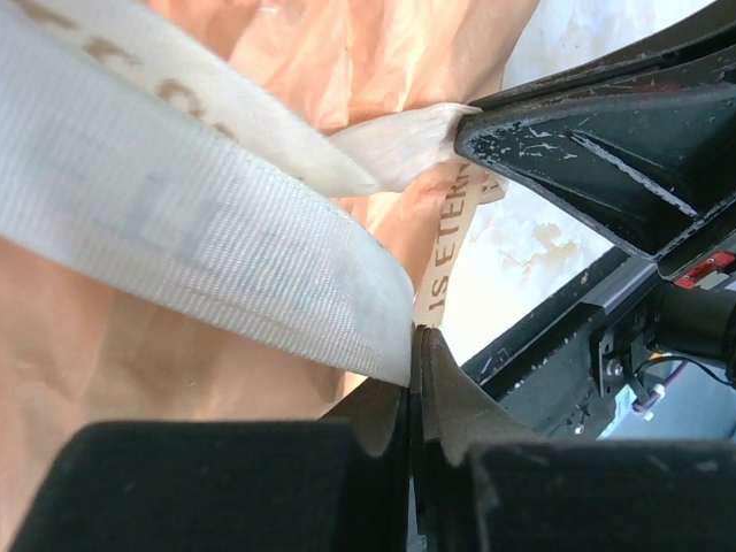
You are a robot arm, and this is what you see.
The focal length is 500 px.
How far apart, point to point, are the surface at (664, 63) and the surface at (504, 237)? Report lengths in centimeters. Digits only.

13.8

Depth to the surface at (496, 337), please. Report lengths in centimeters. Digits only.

28.5

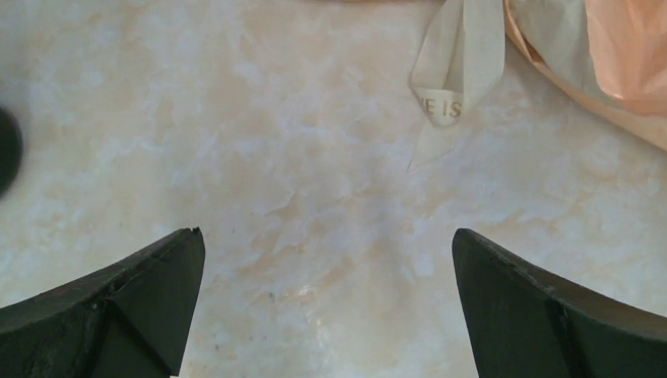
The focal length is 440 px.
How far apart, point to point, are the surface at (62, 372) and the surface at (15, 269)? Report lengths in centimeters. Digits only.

32.8

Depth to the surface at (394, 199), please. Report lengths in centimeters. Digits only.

30.0

